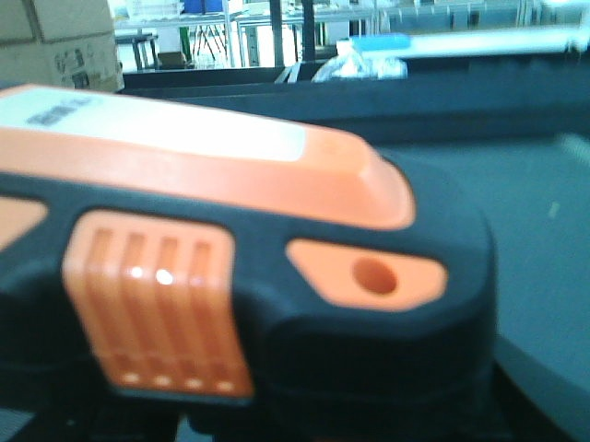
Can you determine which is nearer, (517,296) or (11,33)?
(517,296)

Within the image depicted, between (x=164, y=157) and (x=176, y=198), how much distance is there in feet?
0.037

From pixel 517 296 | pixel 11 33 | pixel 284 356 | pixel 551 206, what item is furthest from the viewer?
pixel 11 33

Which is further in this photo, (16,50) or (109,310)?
(16,50)

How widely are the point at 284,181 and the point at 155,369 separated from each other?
35 mm

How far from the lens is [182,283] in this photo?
0.198ft

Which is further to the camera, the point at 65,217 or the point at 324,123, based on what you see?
the point at 324,123

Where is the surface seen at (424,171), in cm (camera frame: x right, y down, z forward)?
(2.5, -0.7, 8.9)

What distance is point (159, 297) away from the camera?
2.39 inches

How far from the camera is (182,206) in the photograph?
0.068 m

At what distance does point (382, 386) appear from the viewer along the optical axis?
0.076 metres

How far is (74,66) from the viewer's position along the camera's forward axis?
75.7cm

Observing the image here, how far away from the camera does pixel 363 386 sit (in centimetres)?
7.6

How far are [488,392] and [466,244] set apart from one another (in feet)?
0.095

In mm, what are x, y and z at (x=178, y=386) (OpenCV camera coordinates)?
(-18, 27, 69)

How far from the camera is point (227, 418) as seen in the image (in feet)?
0.237

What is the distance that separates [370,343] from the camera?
0.077m

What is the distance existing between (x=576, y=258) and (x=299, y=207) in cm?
37.8

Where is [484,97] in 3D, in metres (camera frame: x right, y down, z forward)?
(0.256, -0.149, 0.620)

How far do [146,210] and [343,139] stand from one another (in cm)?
4.3

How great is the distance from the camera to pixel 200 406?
71 millimetres

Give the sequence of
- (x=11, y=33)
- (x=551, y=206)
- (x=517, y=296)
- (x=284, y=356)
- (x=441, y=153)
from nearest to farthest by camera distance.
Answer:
(x=284, y=356), (x=517, y=296), (x=551, y=206), (x=441, y=153), (x=11, y=33)
